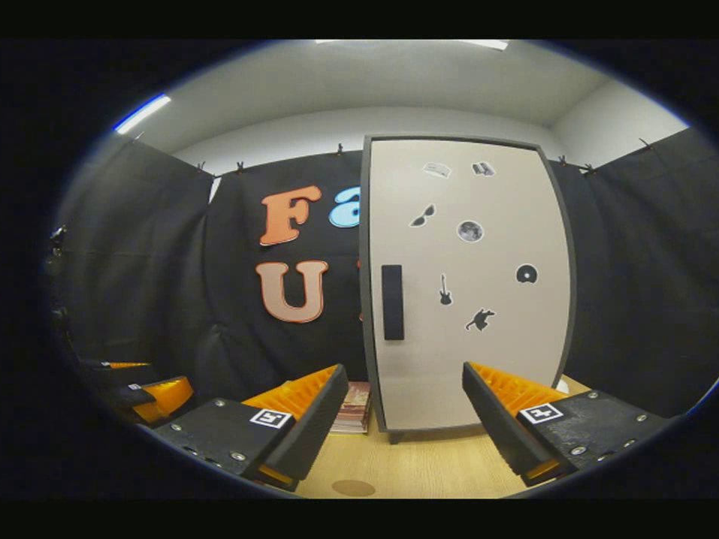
Prompt: What's the additional depth of pixel (x=431, y=288) compared with pixel (x=320, y=433) in centimeters?
Response: 27.6 cm

Prompt: Is the gap between the camera and pixel (x=436, y=188) smaller than 80 cm? Reply YES or NO.
Response: YES

Prompt: how much further is pixel (x=311, y=180) than pixel (x=484, y=402) from the cam
Use centimeters.
Response: 87.3 cm

